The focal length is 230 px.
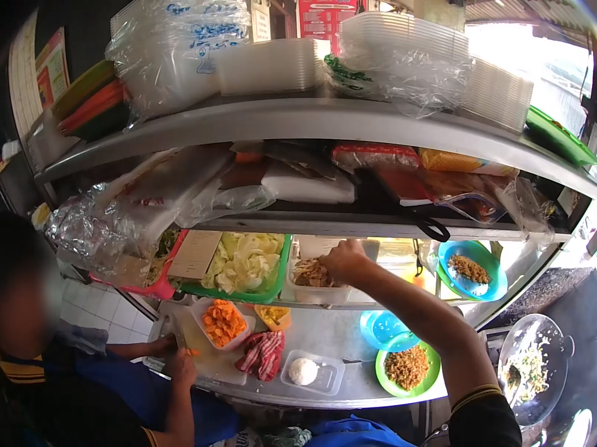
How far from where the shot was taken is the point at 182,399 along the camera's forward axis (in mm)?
388

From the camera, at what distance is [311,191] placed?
27.4 cm

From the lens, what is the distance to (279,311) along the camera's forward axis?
751mm

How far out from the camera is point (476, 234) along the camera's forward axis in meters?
0.241

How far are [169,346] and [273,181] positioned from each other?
2.222ft

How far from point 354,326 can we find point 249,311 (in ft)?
1.227

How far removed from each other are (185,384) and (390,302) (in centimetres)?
55.6

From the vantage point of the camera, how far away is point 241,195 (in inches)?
10.47

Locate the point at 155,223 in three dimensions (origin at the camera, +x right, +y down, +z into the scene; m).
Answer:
(-0.155, -0.001, 0.215)

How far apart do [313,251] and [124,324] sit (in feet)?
6.273

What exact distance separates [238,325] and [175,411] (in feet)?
1.175

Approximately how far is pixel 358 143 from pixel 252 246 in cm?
29.6

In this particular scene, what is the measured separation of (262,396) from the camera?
0.549 meters

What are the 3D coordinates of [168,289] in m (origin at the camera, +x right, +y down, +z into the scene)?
(-0.289, 0.142, 0.432)

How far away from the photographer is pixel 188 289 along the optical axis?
1.487 ft

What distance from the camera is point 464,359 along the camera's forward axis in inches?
8.41

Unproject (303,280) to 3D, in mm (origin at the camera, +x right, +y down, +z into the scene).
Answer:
(10, 123, 488)

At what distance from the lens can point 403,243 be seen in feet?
2.504
